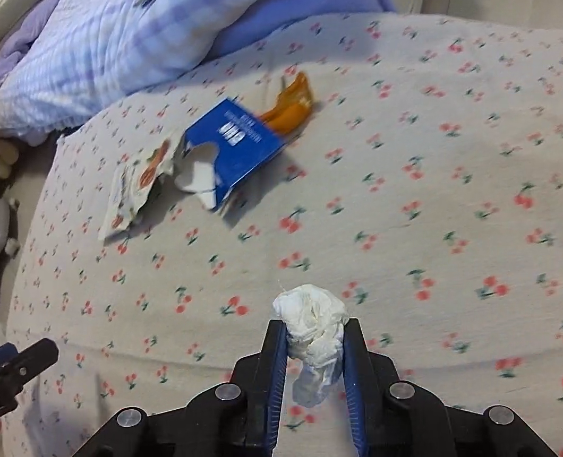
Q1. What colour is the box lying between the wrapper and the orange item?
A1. Mostly blue

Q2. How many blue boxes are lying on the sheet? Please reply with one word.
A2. One

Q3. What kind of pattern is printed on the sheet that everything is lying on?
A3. It has a pattern of small red flowers with green leaves.

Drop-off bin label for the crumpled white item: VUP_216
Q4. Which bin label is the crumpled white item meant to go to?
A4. It is meant to go to the bin labelled VUP_216.

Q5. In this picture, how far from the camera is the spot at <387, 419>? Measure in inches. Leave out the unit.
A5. 2.6

